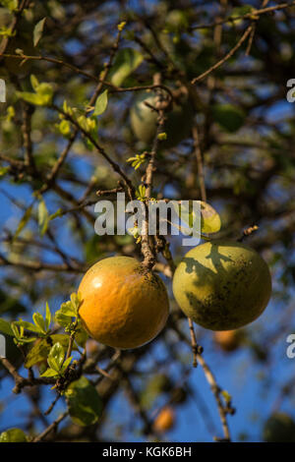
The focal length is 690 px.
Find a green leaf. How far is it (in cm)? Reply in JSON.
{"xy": [84, 402], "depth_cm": 64.9}
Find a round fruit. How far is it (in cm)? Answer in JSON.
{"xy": [222, 285], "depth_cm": 56.3}
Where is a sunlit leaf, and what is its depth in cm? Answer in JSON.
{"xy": [125, 65], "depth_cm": 71.0}
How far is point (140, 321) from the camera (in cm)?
54.8
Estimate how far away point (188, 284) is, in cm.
57.5
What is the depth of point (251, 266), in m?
0.570
